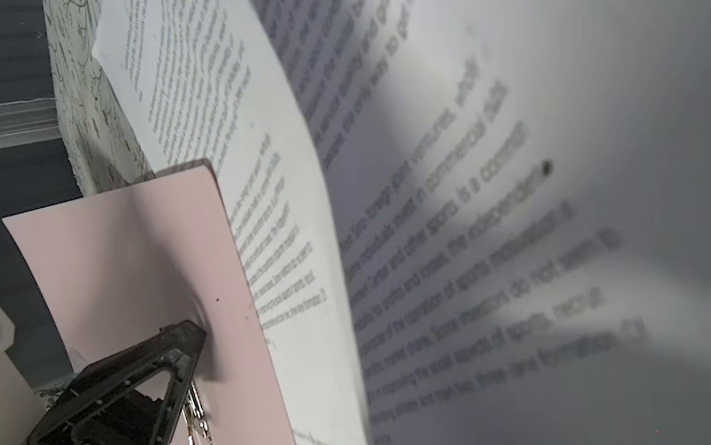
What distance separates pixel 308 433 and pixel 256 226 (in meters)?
0.078

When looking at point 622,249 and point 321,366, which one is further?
point 321,366

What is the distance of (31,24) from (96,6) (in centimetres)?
42.5

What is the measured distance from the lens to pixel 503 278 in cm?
7.7

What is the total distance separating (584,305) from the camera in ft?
0.213

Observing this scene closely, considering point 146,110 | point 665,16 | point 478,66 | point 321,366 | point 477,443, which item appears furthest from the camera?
point 146,110

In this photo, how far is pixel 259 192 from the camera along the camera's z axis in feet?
0.515

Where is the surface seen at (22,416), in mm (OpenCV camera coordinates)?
(-178, 99, 277)

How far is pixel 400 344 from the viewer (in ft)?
0.363

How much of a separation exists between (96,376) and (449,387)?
0.804ft

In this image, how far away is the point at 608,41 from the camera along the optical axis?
0.174ft

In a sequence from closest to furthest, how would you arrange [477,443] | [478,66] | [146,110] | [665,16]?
1. [665,16]
2. [478,66]
3. [477,443]
4. [146,110]

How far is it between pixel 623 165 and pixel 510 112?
0.017 metres

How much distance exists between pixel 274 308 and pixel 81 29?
0.296 metres

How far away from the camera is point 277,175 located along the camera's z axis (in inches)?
5.56

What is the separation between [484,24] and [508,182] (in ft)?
0.069

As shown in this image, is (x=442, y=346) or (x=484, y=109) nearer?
(x=484, y=109)

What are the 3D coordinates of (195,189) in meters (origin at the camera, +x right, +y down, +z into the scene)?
(-0.069, -0.013, 0.221)

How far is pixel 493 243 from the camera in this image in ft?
0.252

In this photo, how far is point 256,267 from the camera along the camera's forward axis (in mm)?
183

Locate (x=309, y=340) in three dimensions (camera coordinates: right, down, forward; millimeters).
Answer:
(-14, 36, 158)

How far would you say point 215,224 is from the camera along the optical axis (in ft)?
0.693

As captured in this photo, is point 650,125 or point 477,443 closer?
point 650,125
